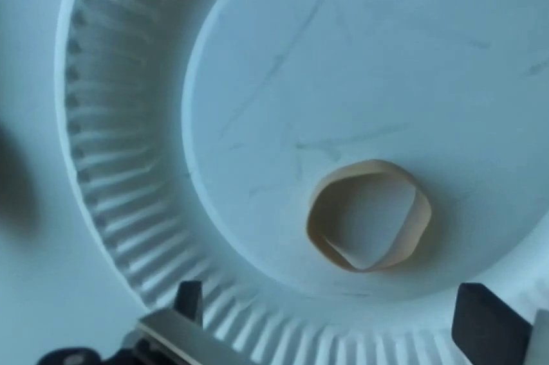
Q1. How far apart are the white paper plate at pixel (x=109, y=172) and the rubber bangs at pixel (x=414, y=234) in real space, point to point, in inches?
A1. About 4.7 inches, straight-line.

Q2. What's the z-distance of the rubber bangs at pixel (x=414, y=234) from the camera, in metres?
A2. The depth is 0.177 metres.

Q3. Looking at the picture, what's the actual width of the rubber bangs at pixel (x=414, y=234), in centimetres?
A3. roughly 4.4 centimetres

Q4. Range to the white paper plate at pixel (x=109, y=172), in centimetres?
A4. The camera is 18.3 centimetres from the white paper plate at pixel (x=109, y=172).

